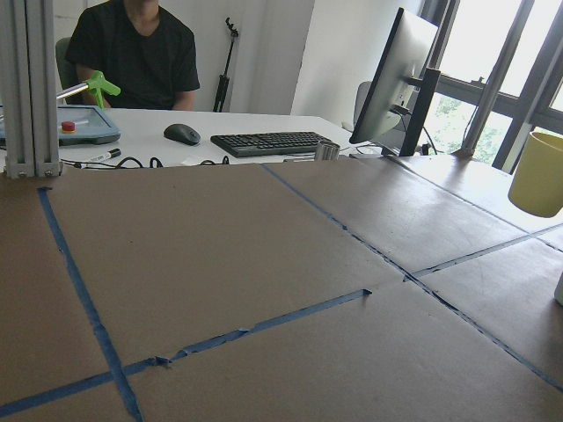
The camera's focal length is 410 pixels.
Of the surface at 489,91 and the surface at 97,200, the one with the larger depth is the surface at 489,91.
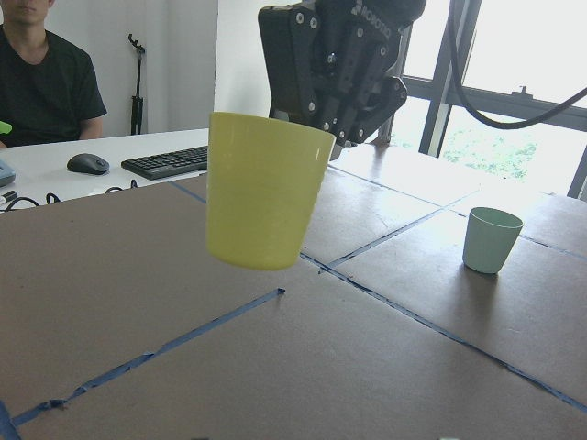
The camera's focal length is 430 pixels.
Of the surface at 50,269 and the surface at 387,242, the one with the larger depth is the surface at 387,242.
